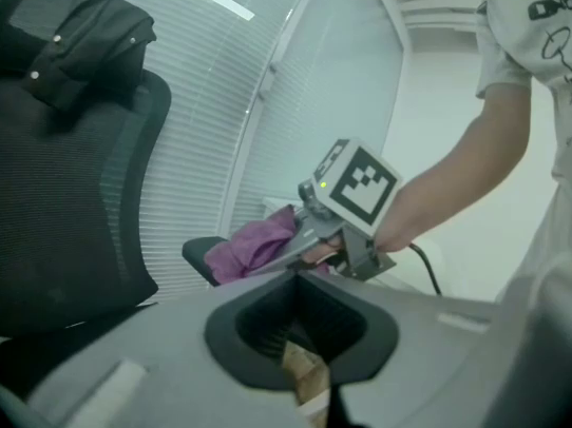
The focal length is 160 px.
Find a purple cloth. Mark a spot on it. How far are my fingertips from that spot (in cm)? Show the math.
Where the fingertips would meet: pixel (299, 264), depth ~ 11.0 cm
Purple cloth: pixel (255, 245), depth ~ 15.6 cm
Forward = object depth - fingertip depth = 15.6 - 11.0 = 4.6 cm
Right of the fingertips ~ -4.2 cm
Down from the fingertips ~ 0.1 cm
Straight-line distance = sqrt(forward**2 + right**2 + down**2) = sqrt(4.6**2 + (-4.2)**2 + 0.1**2) = 6.2 cm
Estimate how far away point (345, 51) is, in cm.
62.8
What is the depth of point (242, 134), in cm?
48.1
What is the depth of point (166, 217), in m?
0.409
